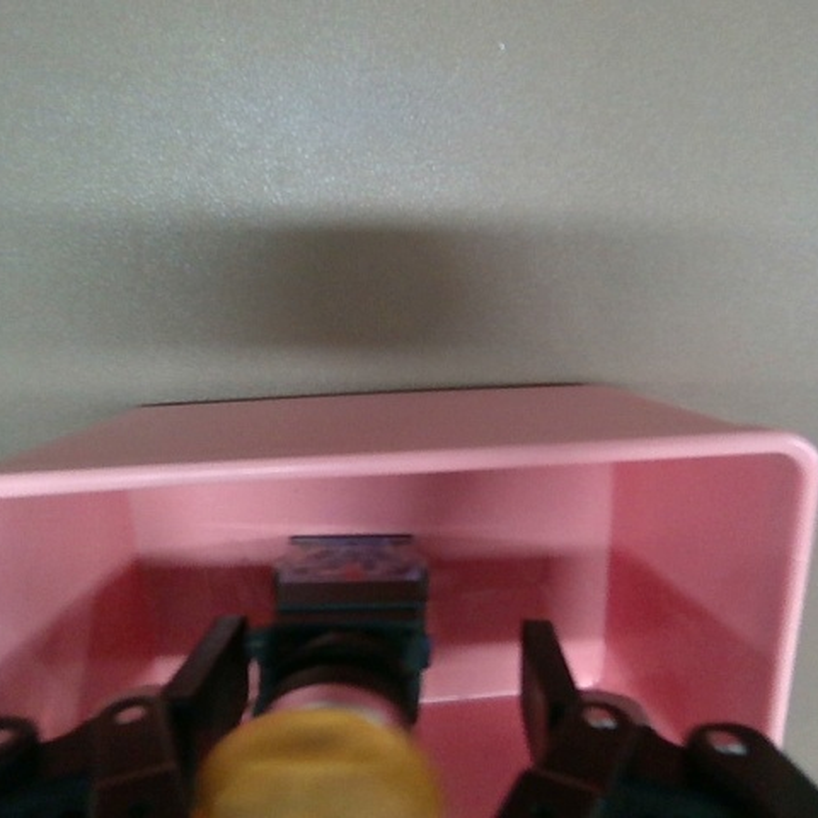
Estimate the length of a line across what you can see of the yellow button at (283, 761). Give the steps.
True size ~ 3.5 cm
Edge pixels: (207, 761), (426, 761)
Size in pixels = 426 - 207 = 219 px
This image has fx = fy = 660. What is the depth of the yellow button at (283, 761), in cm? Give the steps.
Distance = focal length * true size / size in pixels = 660 * 3.5 / 219 = 10.5 cm
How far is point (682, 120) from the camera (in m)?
0.17
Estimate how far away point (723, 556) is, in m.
0.14
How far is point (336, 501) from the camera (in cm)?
17.6
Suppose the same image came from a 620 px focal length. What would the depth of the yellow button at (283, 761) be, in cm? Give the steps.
Distance = focal length * true size / size in pixels = 620 * 3.5 / 219 = 9.9 cm
